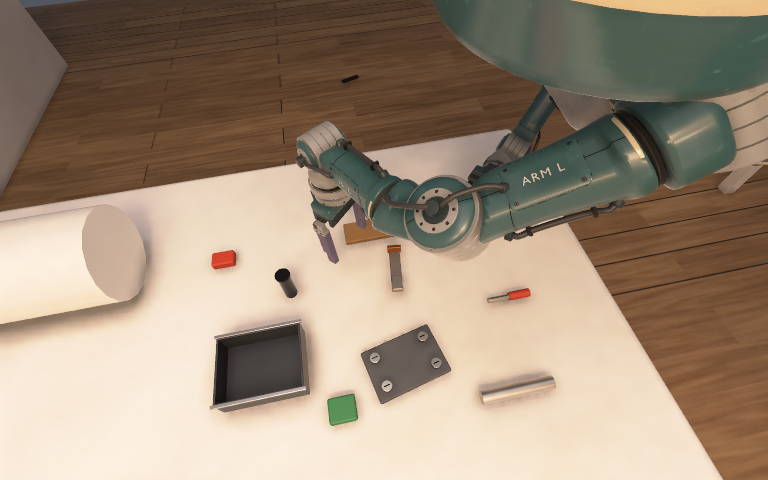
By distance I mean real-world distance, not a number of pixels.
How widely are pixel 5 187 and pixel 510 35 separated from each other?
2.793m

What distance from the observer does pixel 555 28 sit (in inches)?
6.91

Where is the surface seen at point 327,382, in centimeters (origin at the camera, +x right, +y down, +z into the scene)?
(-9.5, 23.9, 62.8)

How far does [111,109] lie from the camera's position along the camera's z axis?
2385 mm

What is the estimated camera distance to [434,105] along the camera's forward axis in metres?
2.295

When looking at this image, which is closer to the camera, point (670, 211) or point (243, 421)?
point (243, 421)

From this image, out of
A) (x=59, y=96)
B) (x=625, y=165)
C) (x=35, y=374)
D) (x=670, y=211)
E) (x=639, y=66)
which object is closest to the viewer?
(x=639, y=66)

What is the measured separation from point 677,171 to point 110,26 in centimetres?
402.0

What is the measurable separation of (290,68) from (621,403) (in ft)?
8.727

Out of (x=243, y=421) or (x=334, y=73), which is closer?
(x=243, y=421)

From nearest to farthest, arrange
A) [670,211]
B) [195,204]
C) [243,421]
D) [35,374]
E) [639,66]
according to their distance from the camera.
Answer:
[639,66], [243,421], [35,374], [195,204], [670,211]

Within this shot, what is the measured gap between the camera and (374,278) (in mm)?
738

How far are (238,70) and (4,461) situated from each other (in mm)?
2553

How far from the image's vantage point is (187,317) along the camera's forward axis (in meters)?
0.704

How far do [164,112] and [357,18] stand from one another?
1.621 metres

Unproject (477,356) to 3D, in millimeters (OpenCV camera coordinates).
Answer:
(161, 200, 644)

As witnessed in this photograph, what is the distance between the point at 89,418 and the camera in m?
0.609

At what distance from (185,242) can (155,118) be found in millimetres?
1959

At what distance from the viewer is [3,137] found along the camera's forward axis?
206.6cm

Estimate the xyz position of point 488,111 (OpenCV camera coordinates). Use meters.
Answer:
(0.626, -0.770, 2.244)

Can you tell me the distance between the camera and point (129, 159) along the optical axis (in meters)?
2.112

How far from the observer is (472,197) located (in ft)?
1.179

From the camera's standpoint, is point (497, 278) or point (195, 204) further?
point (195, 204)
